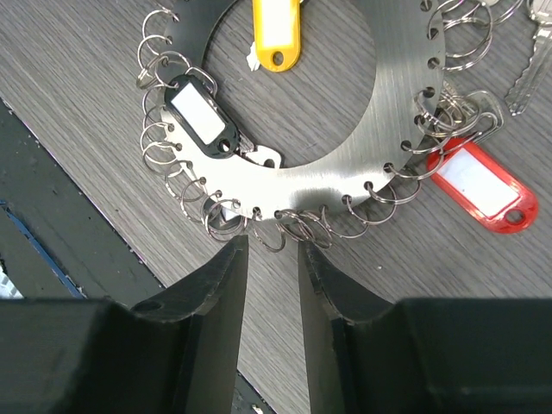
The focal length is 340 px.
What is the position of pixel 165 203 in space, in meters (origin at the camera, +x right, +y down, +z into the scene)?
(-0.065, -0.001, 0.197)

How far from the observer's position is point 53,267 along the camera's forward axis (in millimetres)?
233

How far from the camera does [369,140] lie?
5.84 inches

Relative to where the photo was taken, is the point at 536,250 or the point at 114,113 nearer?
the point at 536,250

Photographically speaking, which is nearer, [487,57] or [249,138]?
[487,57]

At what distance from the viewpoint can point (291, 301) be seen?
180 millimetres

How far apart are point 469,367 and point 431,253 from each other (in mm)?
132

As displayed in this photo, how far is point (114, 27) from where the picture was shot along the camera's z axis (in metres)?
0.19

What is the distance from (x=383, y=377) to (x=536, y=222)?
0.13 metres

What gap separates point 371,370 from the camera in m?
0.05

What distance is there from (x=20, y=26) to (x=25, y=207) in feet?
0.39

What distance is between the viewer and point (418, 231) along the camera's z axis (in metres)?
0.15

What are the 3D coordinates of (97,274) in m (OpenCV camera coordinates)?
(-0.120, 0.046, 0.224)

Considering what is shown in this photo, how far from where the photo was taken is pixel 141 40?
18.4 cm

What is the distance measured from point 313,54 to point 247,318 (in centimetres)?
14.2

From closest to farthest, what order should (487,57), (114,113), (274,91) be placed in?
(487,57) < (274,91) < (114,113)

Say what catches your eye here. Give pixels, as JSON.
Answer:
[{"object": "keyring", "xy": [340, 185]}]

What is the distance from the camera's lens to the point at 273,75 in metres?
0.16
